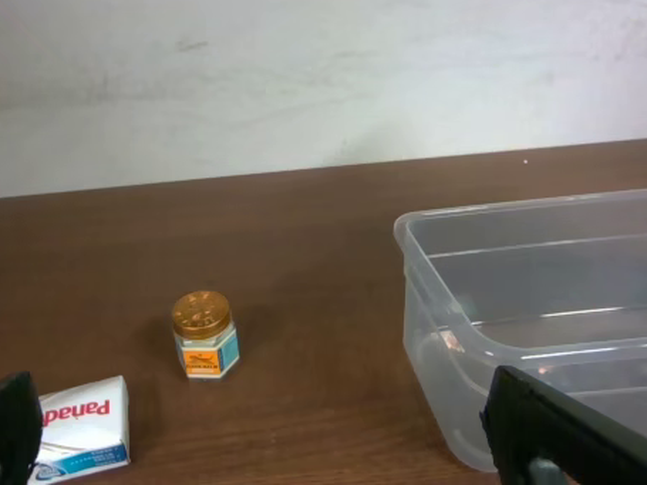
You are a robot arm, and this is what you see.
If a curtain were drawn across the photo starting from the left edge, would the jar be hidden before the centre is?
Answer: yes
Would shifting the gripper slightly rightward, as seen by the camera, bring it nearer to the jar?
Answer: no
